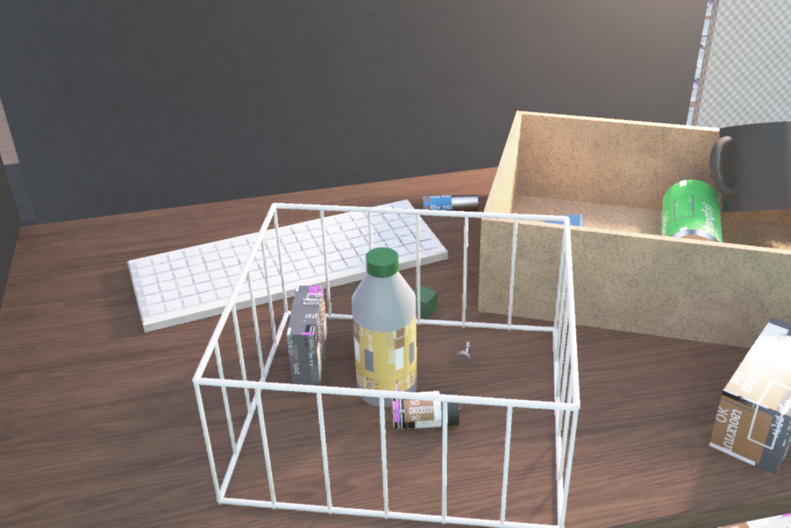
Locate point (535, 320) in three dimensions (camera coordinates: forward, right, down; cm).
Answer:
(98.8, 15.3, 6.1)

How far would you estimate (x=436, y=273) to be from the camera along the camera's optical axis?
1064 millimetres

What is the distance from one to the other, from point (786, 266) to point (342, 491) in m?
0.475

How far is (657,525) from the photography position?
0.770m

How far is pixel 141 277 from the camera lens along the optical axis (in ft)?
3.428

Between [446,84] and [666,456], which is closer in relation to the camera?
[666,456]

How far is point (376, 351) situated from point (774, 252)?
394 millimetres

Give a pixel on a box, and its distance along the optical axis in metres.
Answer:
(307, 336), 0.865 metres

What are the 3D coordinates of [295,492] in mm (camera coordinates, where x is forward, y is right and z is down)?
(798, -88, 201)

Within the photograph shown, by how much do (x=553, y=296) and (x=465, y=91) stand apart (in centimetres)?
51.6

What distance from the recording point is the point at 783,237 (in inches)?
43.47

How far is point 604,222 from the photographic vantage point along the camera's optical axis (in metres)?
1.141

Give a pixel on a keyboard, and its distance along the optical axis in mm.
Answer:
(220, 264), 1060 mm

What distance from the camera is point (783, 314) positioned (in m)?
0.910

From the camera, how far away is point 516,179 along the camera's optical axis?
1.171m

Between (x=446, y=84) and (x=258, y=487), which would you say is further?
(x=446, y=84)

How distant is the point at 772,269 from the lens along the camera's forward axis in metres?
0.885

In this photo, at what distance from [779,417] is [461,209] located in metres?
0.504

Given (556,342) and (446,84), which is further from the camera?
(446,84)
